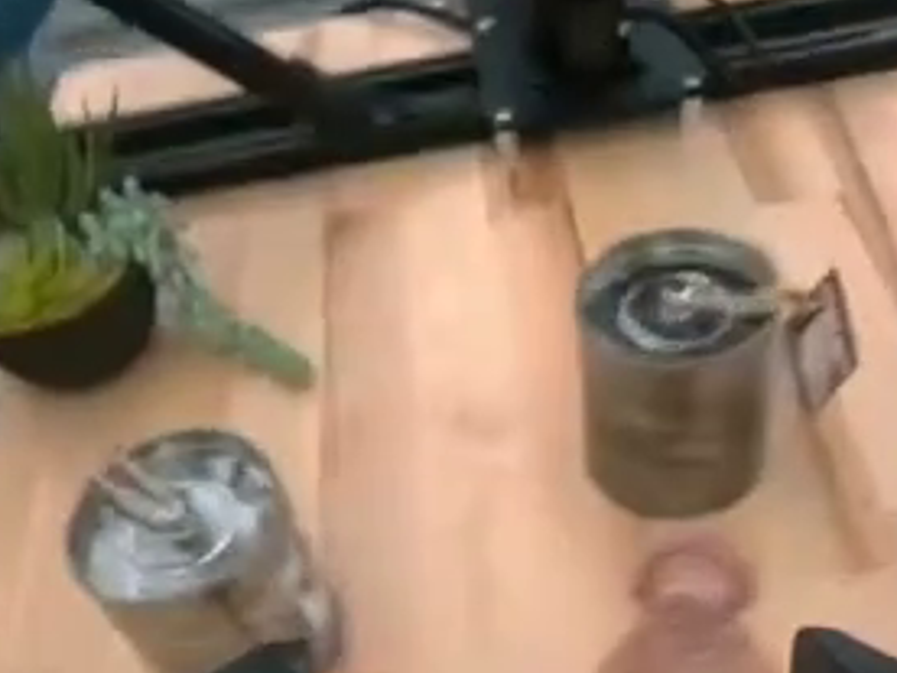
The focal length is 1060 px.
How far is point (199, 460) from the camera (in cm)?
37.5
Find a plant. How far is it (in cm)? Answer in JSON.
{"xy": [128, 229], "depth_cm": 50.3}
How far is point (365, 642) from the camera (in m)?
0.423
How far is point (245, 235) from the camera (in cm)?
60.4
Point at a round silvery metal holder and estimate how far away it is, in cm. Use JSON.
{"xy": [677, 336], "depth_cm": 37.9}
